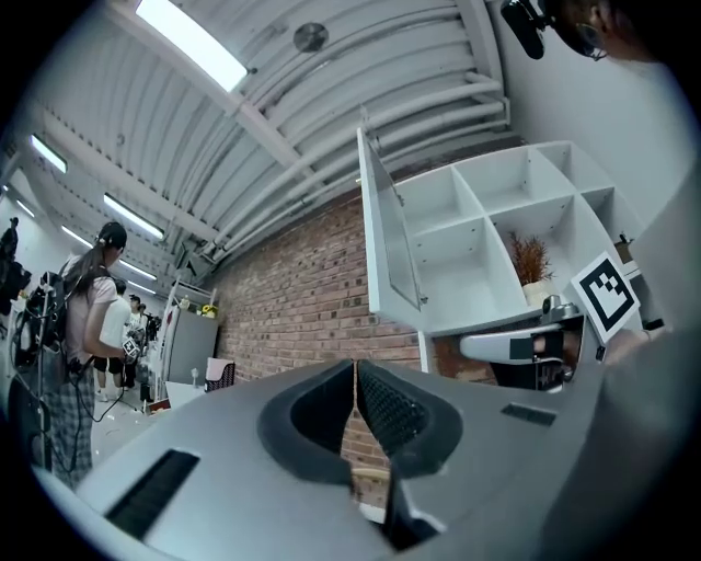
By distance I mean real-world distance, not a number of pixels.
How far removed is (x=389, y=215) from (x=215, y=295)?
2931 millimetres

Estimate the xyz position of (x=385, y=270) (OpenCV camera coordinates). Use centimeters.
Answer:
(4.9, -1.2, 24.3)

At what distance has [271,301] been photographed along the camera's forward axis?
1345 millimetres

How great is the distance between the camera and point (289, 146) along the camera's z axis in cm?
126.8

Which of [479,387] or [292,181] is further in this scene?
[292,181]

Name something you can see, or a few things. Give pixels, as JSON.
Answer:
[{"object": "shelf plant", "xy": [529, 262]}]

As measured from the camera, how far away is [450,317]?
23.19 inches

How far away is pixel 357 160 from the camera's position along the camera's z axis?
111.3 centimetres

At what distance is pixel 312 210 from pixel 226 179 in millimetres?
1171

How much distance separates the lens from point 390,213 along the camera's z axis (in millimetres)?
403

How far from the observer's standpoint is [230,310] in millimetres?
1742

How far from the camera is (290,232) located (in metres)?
1.644

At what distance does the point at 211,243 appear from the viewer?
196.2 centimetres

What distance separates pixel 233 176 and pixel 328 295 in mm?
1804

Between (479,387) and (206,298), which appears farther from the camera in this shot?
(206,298)

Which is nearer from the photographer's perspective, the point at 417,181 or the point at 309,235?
the point at 417,181

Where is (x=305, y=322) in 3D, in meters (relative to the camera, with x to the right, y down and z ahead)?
(-0.312, 0.296, 1.056)

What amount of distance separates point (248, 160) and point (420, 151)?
1668 millimetres
